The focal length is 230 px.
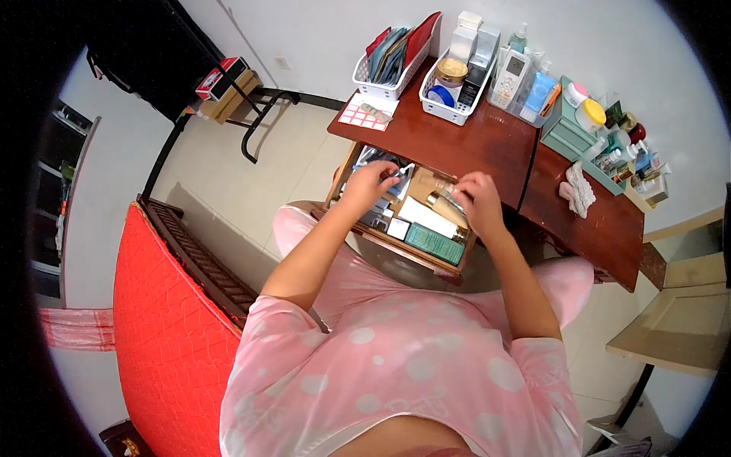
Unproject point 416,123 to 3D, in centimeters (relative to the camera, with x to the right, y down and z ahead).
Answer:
(6.8, -25.7, 48.9)

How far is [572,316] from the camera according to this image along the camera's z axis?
16.29 inches

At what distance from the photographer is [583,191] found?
1.220ft

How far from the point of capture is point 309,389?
19.8 centimetres

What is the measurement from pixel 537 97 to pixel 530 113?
0.052m

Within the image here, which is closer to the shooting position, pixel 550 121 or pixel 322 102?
pixel 550 121

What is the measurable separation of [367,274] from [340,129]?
350mm

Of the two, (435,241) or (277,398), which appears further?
(435,241)

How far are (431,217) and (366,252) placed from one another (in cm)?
47.8

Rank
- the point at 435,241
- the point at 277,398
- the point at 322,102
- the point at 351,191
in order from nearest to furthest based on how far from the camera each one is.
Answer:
the point at 277,398 → the point at 351,191 → the point at 435,241 → the point at 322,102

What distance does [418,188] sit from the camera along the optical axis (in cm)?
56.6

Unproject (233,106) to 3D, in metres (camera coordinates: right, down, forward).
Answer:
(-0.882, -0.743, 0.976)

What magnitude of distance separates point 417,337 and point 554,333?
270 mm

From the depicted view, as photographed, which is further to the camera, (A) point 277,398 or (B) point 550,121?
(B) point 550,121

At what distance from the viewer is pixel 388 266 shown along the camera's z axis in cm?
93.2

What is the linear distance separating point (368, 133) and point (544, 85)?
1.445 ft

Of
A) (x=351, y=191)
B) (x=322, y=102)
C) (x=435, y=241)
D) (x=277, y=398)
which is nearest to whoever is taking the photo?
(x=277, y=398)

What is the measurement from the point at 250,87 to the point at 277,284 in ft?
4.154

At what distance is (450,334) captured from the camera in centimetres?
28.9

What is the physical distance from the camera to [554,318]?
0.322m

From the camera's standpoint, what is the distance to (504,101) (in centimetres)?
45.0

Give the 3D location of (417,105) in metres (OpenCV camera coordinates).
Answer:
(0.073, -0.314, 0.496)

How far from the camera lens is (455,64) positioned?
402 millimetres
